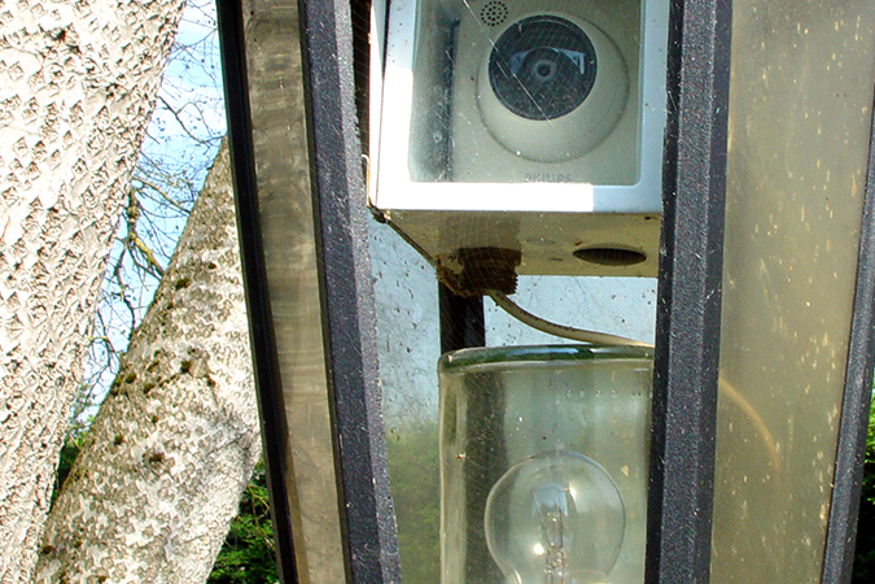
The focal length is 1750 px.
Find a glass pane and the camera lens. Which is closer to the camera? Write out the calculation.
Glass pane: at (786, 269), depth ≈ 64.3 cm
Camera lens: at (542, 68), depth ≈ 70.8 cm
Comparison: 64.3 < 70.8
Closer: glass pane
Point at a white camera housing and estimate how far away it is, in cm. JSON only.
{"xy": [521, 72], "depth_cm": 71.0}
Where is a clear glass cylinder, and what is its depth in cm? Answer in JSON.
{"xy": [545, 508], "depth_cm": 68.8}
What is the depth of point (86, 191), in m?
0.825
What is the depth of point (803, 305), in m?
0.651
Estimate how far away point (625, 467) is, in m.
0.695
